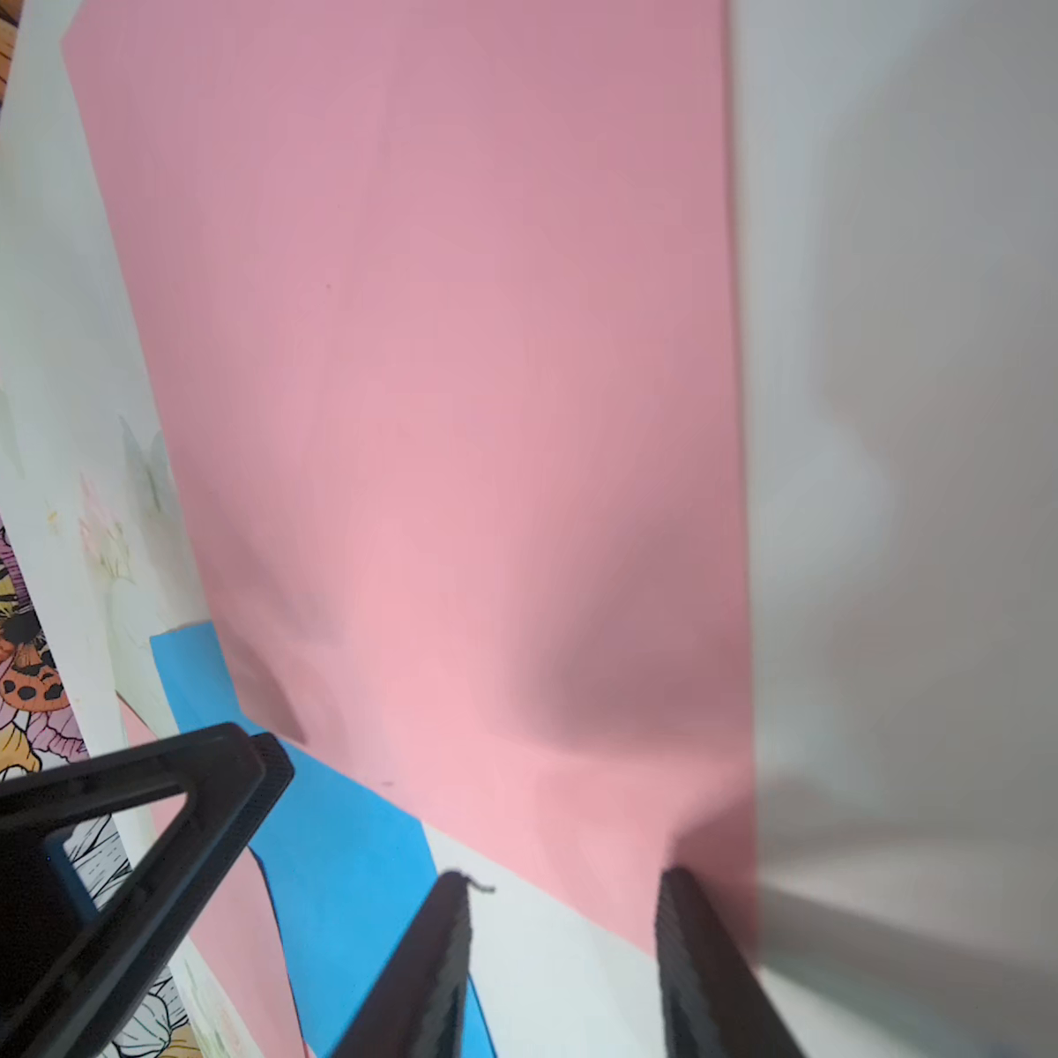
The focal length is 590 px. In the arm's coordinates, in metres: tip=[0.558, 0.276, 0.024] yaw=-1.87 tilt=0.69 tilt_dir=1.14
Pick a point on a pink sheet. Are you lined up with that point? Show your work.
Pink sheet: pixel (417, 196)
Where the gripper would land if lowered vertically: (610, 842)
Error right in the picture ≈ -0.033 m
Error up in the picture ≈ 0.094 m
Picture right, in the arm's axes = (cos(yaw), sin(yaw)) = (cos(-1.87), sin(-1.87)) = (-0.295, -0.956)
Picture up, in the arm's axes = (-sin(yaw), cos(yaw)) = (0.956, -0.295)
Move = error right × picture right + error up × picture up = -0.033 × (-0.295, -0.956) + 0.094 × (0.956, -0.295) = (0.100, 0.004) m
Target = tip + move = (0.558, 0.276) + (0.100, 0.004) = (0.658, 0.280) m
Distance to move = √(0.100² + 0.004²) = 0.100 m
Lined up (within 0.02 m)? 0.100 ≥ 0.02, so no
